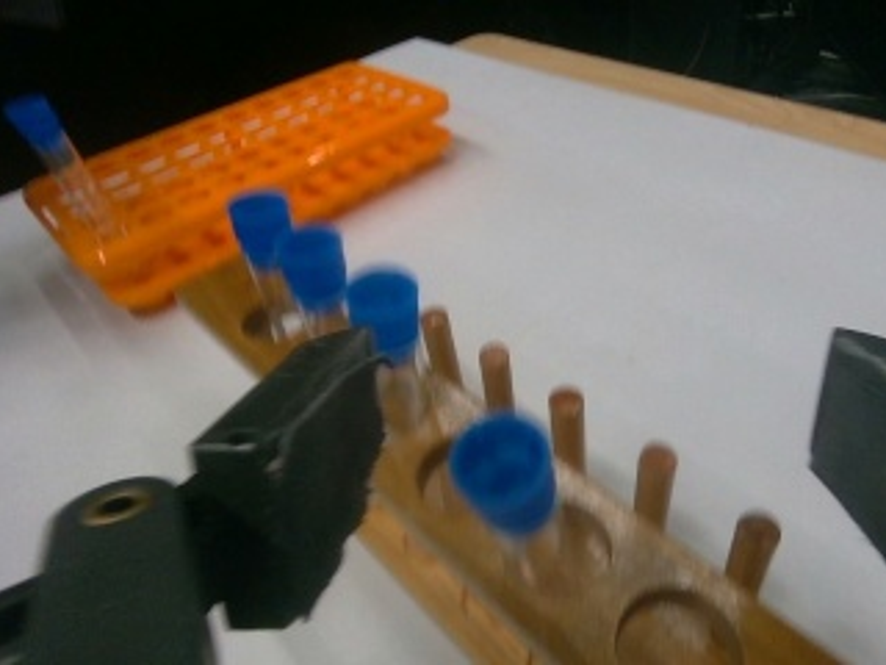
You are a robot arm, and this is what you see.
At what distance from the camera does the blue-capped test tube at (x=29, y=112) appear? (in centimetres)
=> About 26.1 cm
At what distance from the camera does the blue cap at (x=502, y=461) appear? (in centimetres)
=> About 9.7 cm
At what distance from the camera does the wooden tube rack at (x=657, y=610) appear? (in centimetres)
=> About 11.8 cm
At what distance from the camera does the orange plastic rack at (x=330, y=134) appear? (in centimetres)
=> About 38.5 cm
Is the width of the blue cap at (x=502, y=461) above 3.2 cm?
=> No
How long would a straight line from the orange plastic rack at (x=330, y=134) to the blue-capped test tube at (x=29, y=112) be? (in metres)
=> About 0.156 m
